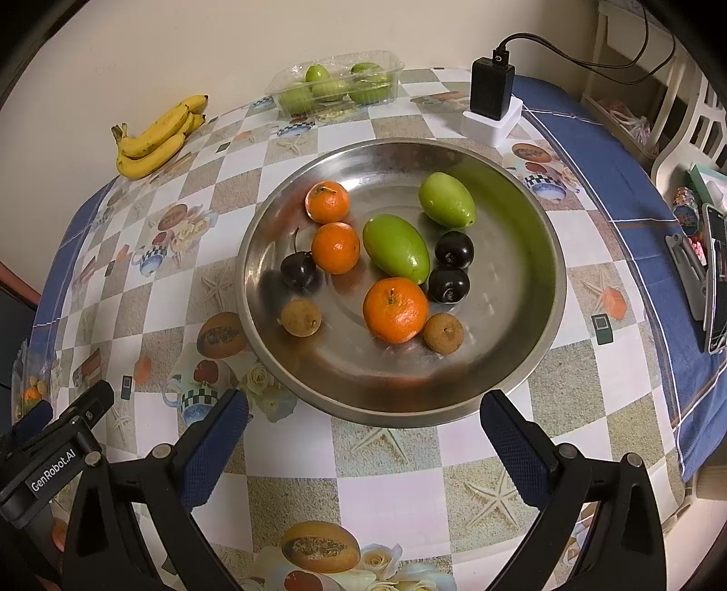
**Which one would be too big for the other's tight-fitting case, the orange seen at (395, 304) or the steel bowl seen at (359, 378)?**
the steel bowl

**Suppose the black adapter gets bumped rightward in the photo. Does that move it toward the centre?**
no

**If the black adapter were shoved to the left across the picture, would it head toward the middle or the edge?**
the middle

**If you moved each item into the custom-cut foam slot meant for the other, which would drop in easily, the green fruit seen at (397, 249) or the steel bowl seen at (359, 378)?**
the green fruit

